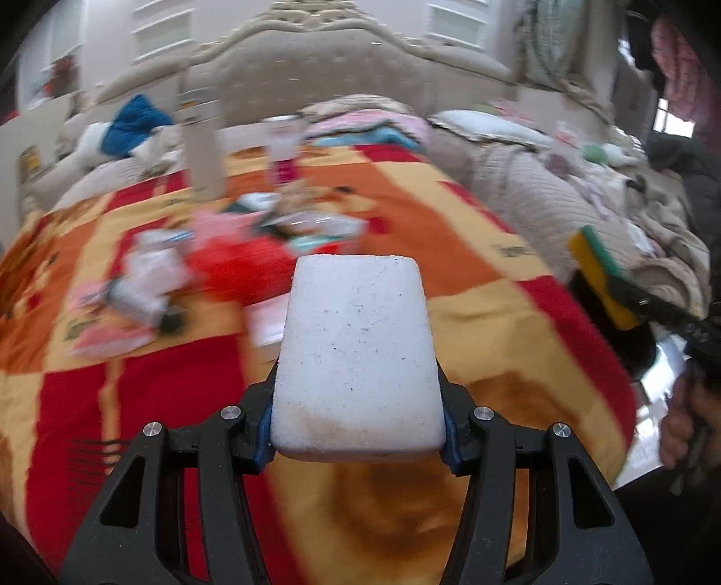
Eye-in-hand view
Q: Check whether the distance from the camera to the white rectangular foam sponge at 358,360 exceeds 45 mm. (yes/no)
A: yes
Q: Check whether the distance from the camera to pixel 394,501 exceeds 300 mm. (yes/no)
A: no
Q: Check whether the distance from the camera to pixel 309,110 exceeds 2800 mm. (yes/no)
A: no
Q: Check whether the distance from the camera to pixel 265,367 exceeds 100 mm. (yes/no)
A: yes
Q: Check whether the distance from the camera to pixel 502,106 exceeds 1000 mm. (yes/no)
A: yes
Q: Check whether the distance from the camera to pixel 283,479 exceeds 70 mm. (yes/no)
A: yes
